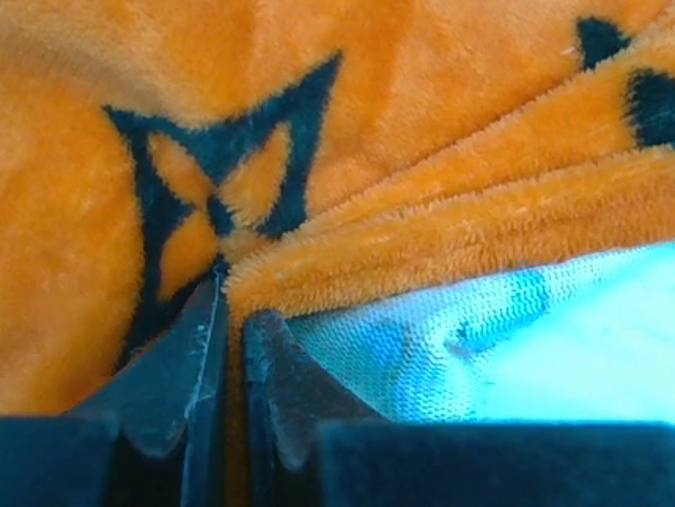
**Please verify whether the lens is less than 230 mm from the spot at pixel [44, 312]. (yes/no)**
yes

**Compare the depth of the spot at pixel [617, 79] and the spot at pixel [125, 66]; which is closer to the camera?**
The spot at pixel [125, 66] is nearer.

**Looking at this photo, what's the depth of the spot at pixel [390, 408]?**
Looks like 130 mm.

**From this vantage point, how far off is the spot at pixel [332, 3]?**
Depth: 158 mm.

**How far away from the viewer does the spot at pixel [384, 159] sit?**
Roughly 149 mm.

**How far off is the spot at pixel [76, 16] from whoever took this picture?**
Approximately 136 mm.

